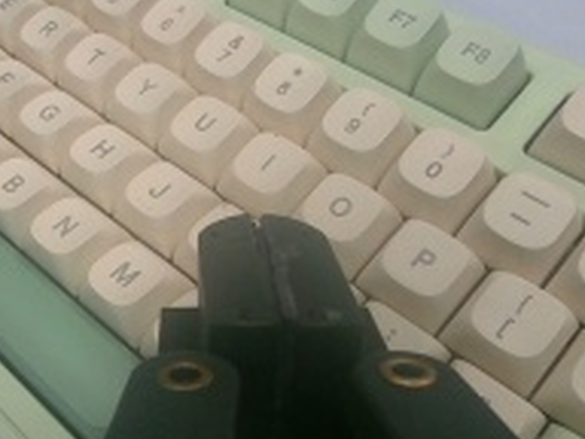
* **lens-to-surface at [336, 349] distance:** 0.076m
* **lens-to-green-and-cream keyboard located at [22, 141] distance:** 0.154m
* **lens-to-surface at [394, 184] distance:** 0.138m
* **lens-to-surface at [25, 300] distance:** 0.127m
* **lens-to-surface at [123, 1] distance:** 0.170m
